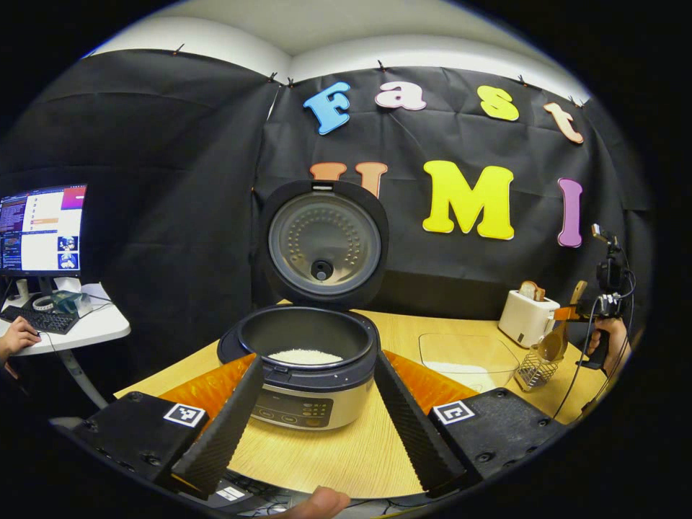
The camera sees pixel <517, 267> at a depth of 636 mm.
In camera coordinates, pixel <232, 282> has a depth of 908 mm.
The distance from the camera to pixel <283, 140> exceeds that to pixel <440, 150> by 182 mm.
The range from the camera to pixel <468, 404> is 65 mm.
